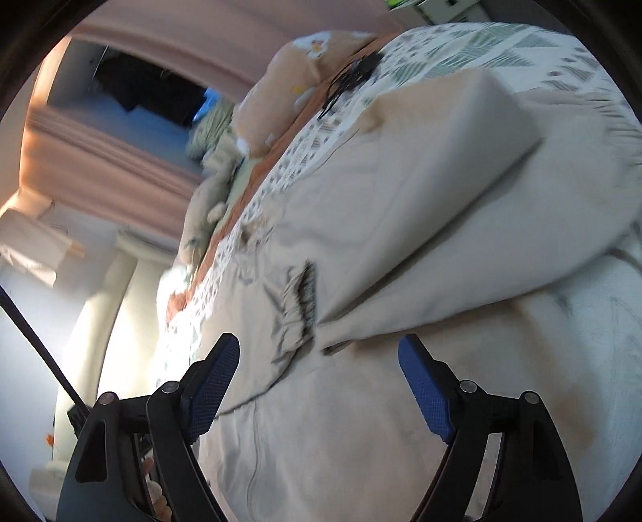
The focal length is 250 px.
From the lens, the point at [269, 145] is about 0.805 meters away.
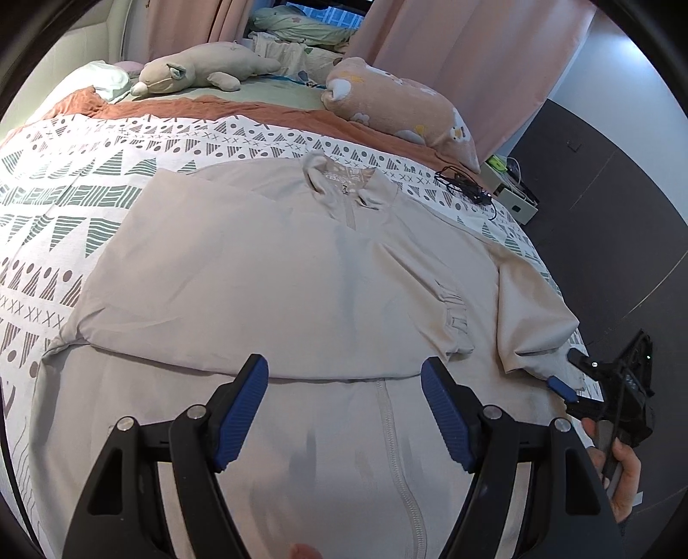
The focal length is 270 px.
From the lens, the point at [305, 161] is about 0.444 meters away.
